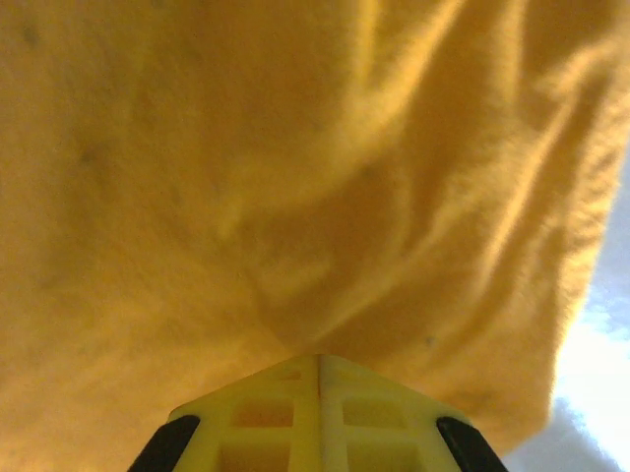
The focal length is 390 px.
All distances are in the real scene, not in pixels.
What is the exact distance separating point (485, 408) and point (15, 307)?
0.413 ft

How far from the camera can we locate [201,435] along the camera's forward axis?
0.057m

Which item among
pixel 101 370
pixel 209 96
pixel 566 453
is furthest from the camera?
pixel 566 453

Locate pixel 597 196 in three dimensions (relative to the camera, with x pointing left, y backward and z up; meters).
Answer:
(-0.062, -0.083, 0.009)

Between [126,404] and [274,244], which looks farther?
[126,404]

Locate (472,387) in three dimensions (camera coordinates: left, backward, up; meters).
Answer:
(-0.046, -0.110, -0.043)

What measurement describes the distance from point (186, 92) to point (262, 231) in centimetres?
2.9

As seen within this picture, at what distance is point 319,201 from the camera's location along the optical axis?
0.077 m

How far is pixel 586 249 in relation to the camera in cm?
9.1

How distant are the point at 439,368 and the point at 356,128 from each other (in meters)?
0.070

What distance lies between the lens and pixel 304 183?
0.075m

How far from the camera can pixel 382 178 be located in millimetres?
76

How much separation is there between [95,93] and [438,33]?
2.23 inches

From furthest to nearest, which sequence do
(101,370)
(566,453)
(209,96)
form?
(566,453) > (101,370) > (209,96)

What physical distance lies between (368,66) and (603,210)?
6.4 centimetres

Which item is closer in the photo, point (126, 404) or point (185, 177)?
point (185, 177)

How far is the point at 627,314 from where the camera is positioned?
0.104 m

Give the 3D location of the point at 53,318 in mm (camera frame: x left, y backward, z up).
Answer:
(57, -84, -18)

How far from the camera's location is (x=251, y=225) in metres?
0.078

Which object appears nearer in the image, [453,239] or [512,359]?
[453,239]

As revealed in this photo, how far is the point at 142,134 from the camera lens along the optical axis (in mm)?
67

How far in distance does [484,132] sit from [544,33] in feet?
0.060

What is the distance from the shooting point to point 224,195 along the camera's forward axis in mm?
74
